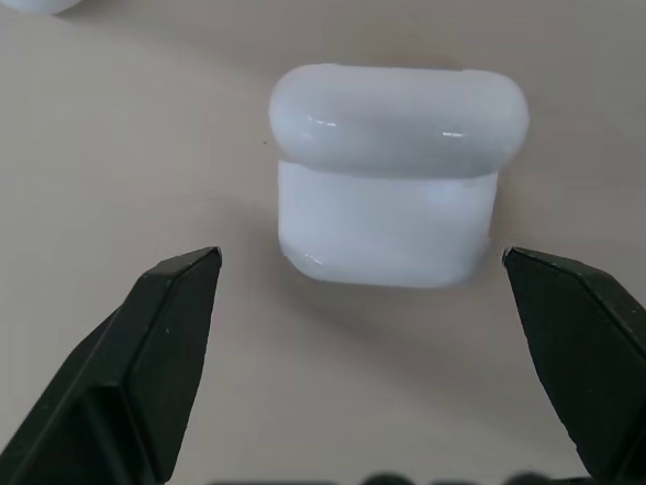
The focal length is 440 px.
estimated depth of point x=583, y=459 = 7 cm
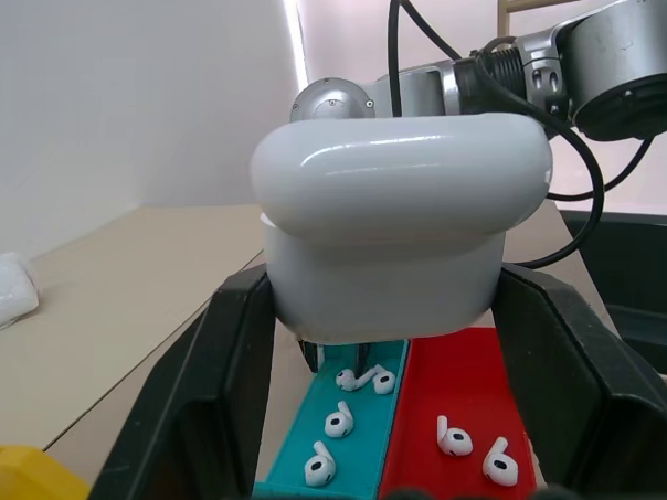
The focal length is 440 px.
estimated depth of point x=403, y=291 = 9 cm
